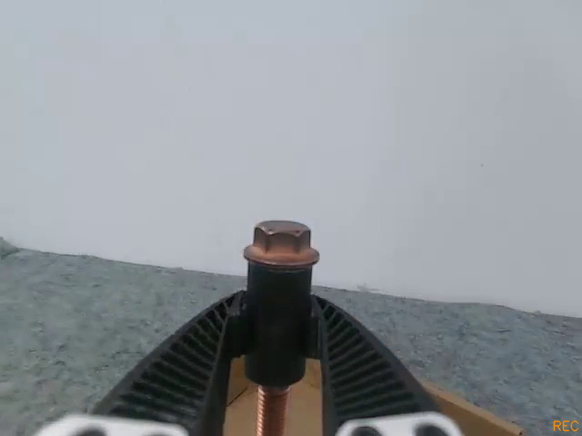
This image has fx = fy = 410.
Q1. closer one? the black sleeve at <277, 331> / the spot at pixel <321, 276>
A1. The black sleeve at <277, 331>

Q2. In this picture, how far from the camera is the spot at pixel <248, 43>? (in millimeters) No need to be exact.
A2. 380 millimeters

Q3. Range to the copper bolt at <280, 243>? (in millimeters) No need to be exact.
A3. 114 millimeters

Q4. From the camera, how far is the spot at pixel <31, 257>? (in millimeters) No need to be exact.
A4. 510 millimeters

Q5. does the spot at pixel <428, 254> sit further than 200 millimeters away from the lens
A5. Yep

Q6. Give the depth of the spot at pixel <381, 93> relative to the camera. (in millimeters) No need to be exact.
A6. 370 millimeters

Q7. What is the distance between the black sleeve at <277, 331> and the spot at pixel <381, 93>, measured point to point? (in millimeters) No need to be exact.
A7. 304 millimeters

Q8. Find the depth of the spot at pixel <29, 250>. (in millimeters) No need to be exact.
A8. 514 millimeters

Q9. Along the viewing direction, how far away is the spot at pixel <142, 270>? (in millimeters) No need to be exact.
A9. 479 millimeters

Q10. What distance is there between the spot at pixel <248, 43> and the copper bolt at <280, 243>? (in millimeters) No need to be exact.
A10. 319 millimeters

